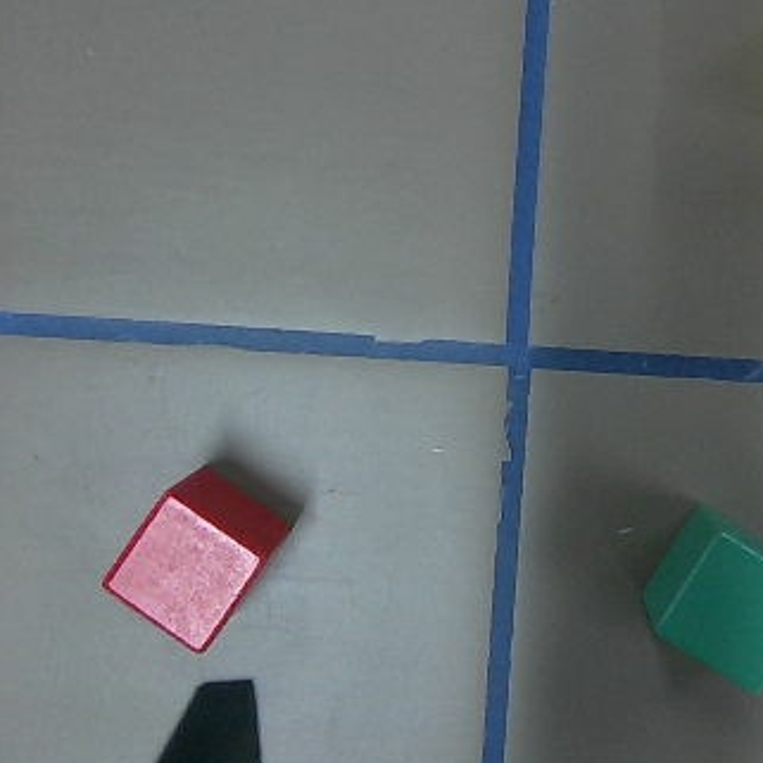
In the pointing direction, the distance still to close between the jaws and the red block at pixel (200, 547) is 10 inches.
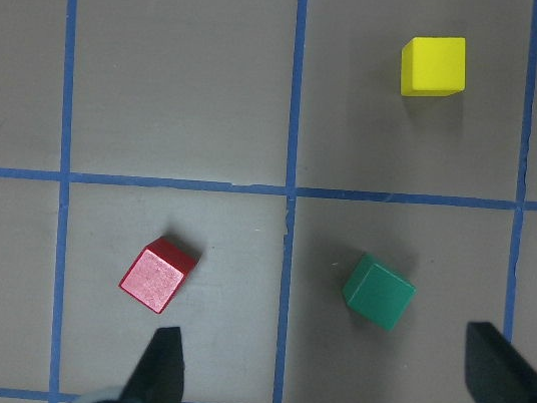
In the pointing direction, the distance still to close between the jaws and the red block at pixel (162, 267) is 11 inches.
